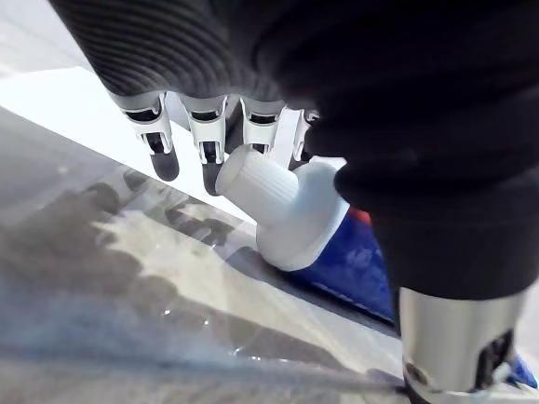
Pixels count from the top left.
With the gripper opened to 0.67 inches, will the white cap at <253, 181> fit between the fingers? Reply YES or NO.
NO.
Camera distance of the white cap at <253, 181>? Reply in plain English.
The estimated depth of the white cap at <253, 181> from the camera is 10.6 centimeters.
